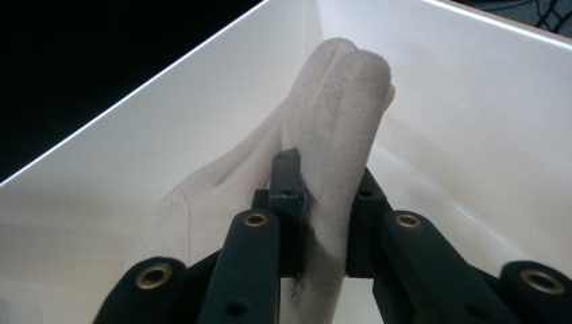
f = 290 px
Guess how far the spot at pixel (336, 238) is from the lens. In cm, please. Roughly is fine. Answer: The camera is 8 cm from the spot at pixel (336, 238).
Guess how far the spot at pixel (140, 158) is from the lens. In cm, please. Roughly is fine. Answer: The camera is 20 cm from the spot at pixel (140, 158).
Guess how far the spot at pixel (397, 192) is from the lens. In cm, please. Roughly is fine. Answer: The camera is 24 cm from the spot at pixel (397, 192).
Guess how far the spot at pixel (323, 37) is from the lens. In cm, please. Roughly is fine. Answer: The camera is 22 cm from the spot at pixel (323, 37).
